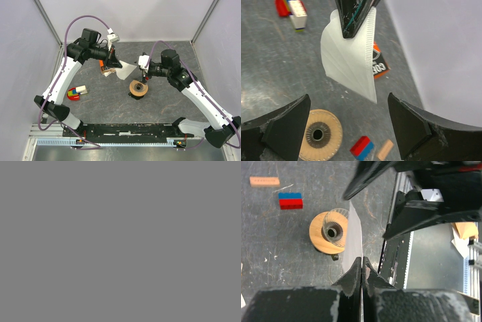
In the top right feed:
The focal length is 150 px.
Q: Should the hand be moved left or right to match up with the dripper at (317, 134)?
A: left
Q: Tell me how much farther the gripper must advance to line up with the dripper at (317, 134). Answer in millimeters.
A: 39 mm
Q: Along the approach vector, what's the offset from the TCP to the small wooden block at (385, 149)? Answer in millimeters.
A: 45 mm
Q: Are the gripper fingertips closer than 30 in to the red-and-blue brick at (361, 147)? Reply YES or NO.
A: YES
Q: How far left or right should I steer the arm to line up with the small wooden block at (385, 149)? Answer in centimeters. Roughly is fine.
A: right: 12 cm
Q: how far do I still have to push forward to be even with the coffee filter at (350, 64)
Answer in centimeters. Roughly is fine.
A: 4 cm
